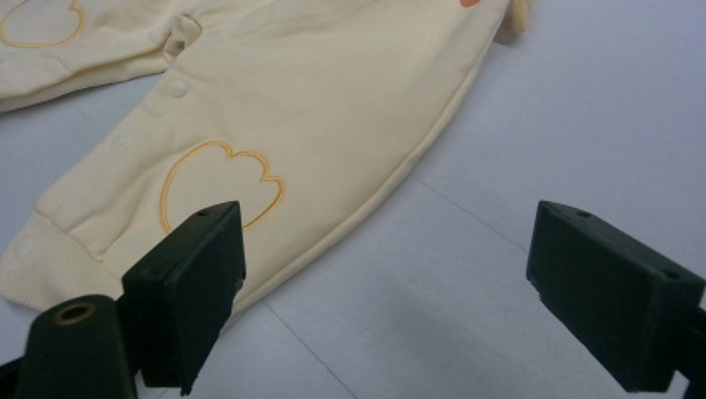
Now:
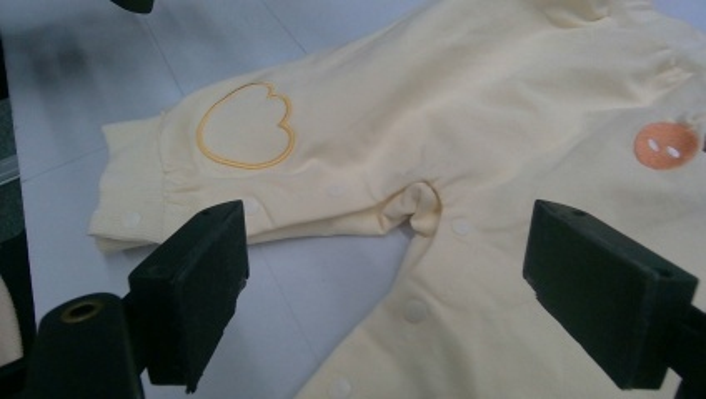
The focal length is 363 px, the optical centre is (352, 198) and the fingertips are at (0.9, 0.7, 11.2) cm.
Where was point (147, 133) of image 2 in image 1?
out of view
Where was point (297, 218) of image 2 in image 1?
[89, 63]
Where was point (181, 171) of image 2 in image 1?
out of view
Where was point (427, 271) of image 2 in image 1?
[184, 61]
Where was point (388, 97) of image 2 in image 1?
out of view
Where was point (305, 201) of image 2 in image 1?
[96, 52]
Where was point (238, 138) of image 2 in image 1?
[36, 26]
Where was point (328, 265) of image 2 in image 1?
[129, 97]
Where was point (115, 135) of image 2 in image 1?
out of view
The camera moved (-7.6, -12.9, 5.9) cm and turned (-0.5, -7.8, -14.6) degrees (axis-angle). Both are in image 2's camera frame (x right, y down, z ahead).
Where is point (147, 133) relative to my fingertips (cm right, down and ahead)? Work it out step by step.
Same point in image 1: out of view, so can't triangulate
Depth ≈ 20.5 cm
Right of the camera = (x − centre x) × depth / focal length = (147 − 352) × 20.5 / 363 = -11.6 cm
Down from the camera = (y − centre y) × depth / focal length = (133 − 198) × 20.5 / 363 = -3.7 cm
Offset = (right, down, depth) − fingertips = (-11.6, -3.7, 20.5) − (0.9, 0.7, 11.2) = (-12.5, -4.4, 9.3) cm
Between the fingers? no
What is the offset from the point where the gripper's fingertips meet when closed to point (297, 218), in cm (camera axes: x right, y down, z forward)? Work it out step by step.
Same point in image 1: (89, 63)
Lens distortion: small
Corrected for the turn = (89, 63) rotated by (0.5, 7.8, 14.6) degrees = (195, 18)
Parallax in y = 18 − 218 = -200 px
Pixels from centre = 18 − 198 = -180 px
Depth = (focal length × move down − pixels from centre × move ahead) / parallax = (363 × (-12.9) − (-180) × 5.9) / (-200) = (-4682.7 − (-1062)) / (-200) = -3620.7 / (-200) = 18.1 cm
Right of the camera = (x − centre x) × depth / focal length = (297 − 352) × 18.1 / 363 = -2.7 cm
Down from the camera = (y − centre y) × depth / focal length = (218 − 198) × 18.1 / 363 = 1.0 cm
Offset = (right, down, depth) − fingertips = (-2.7, 1.0, 18.1) − (0.9, 0.7, 11.2) = (-3.6, 0.3, 6.9) cm
Between the fingers? no
